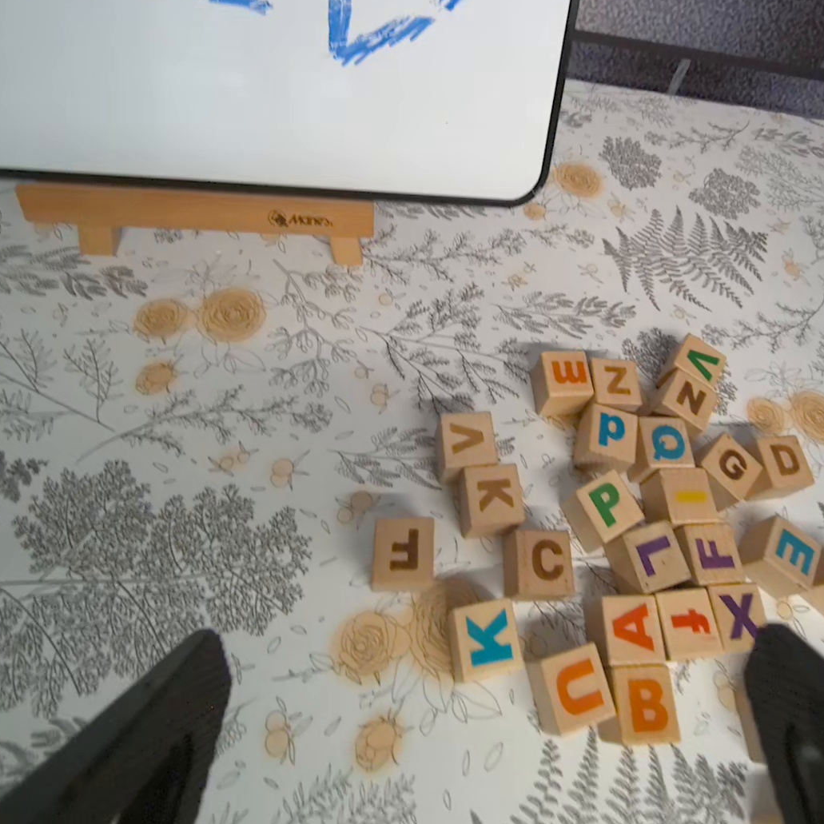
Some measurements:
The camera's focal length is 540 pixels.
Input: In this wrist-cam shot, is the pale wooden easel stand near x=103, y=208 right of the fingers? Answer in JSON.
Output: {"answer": false}
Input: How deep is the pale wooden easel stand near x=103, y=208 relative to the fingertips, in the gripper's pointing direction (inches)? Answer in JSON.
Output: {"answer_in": 9.8}
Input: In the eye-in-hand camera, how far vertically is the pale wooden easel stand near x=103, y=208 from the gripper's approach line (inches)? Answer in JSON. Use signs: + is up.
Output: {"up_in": 0.5}
